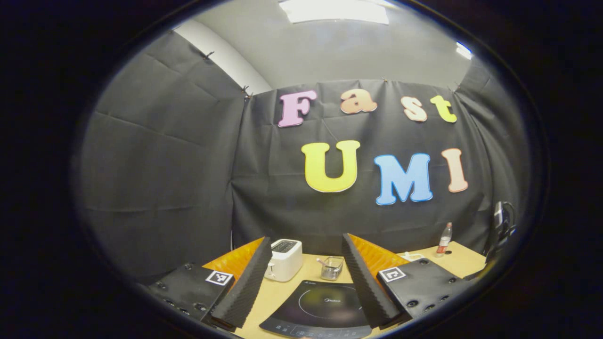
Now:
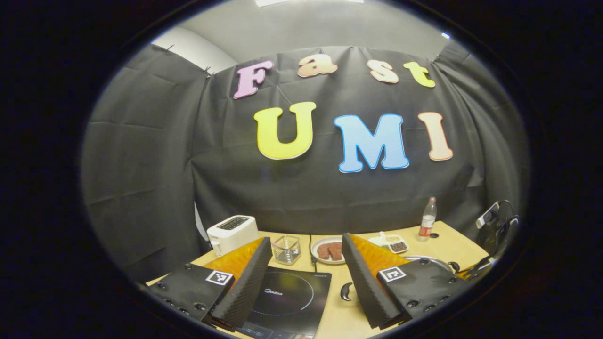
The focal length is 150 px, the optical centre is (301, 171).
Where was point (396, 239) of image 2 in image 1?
[418, 257]
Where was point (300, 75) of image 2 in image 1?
[343, 111]
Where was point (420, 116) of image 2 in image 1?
[443, 153]
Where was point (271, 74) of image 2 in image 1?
[314, 106]
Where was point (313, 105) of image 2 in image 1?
[358, 144]
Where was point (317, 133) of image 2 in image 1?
[360, 170]
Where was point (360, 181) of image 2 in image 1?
[392, 212]
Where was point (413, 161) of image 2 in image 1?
[436, 194]
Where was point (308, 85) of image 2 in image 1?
[351, 122]
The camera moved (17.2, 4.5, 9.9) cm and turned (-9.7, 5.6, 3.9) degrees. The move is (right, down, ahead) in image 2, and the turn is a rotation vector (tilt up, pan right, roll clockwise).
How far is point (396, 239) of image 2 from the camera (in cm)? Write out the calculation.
In image 1: (418, 257)
Lens distortion: too large to triangulate
Depth ≈ 51.2 cm
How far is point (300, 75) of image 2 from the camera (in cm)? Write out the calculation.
In image 1: (343, 111)
Lens distortion: too large to triangulate
Depth ≈ 76.9 cm
